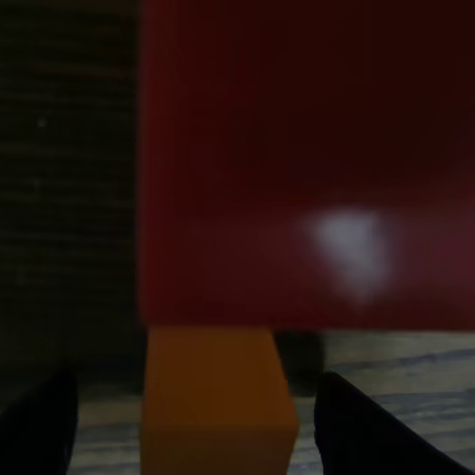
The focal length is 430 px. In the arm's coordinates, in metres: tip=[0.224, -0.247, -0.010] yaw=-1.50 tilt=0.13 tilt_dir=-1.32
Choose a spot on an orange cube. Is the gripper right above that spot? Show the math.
Orange cube: at (217, 404)
Going straight down, the gripper lands at: (194, 389)
Gap right in the picture ≈ 0.002 m
Gap up in the picture ≈ 0.020 m (measured parallel to the ground, though from here the point appears below the landing spot)
Picture right, in the arm's axes = (cos(yaw), sin(yaw)) = (cos(-1.50), sin(-1.50)) = (0.071, -0.997)
Picture up, in the arm's axes = (-sin(yaw), cos(yaw)) = (0.997, 0.071)
Move = gap right × picture right + gap up × picture up = 0.002 × (0.071, -0.997) + 0.020 × (0.997, 0.071) = (0.020, -0.001) m
New position = tip + move = (0.224, -0.247) + (0.020, -0.001) = (0.244, -0.248) m
Length of the move = √(0.020² + (-0.001)²) = 0.02002 m
Lined up (within 0.02 m)? 0.02002 ≥ 0.02, so no
